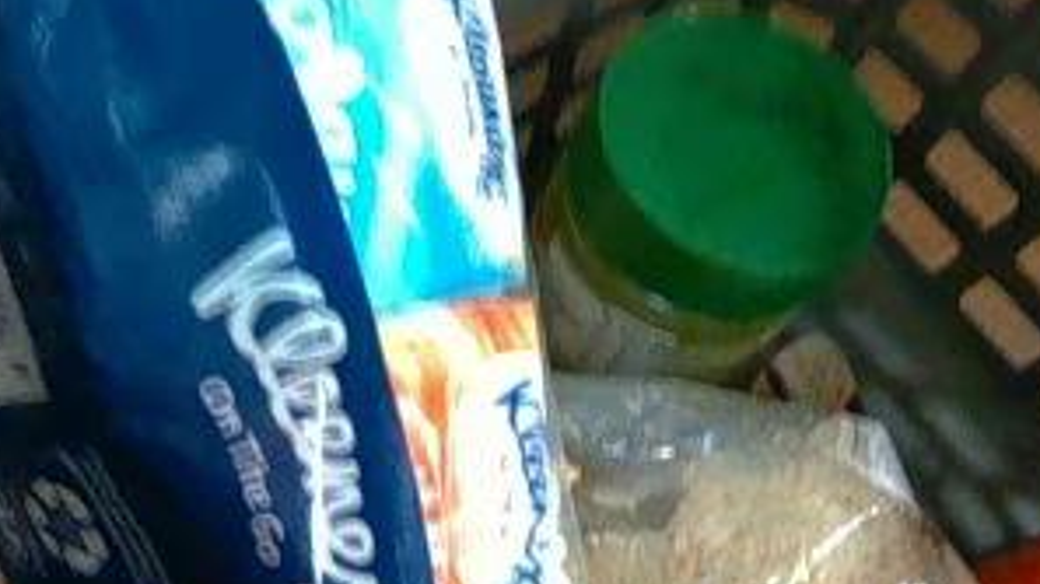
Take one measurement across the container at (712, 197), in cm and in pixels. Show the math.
Actual span ≈ 6.3 cm
Opposite edges: (568, 146), (834, 279)
Apparent span = sqrt((834 - 568)^2 + (279 - 146)^2) = 297 px
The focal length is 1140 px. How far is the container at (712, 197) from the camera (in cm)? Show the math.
Depth = focal length * actual span / apparent span = 1140 * 6.3 / 297 = 24.2 cm
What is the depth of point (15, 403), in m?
0.132
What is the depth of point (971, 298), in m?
0.318
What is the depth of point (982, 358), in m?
0.321
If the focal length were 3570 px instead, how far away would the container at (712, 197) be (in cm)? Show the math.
Depth = focal length * actual span / apparent span = 3570 * 6.3 / 297 = 75.7 cm
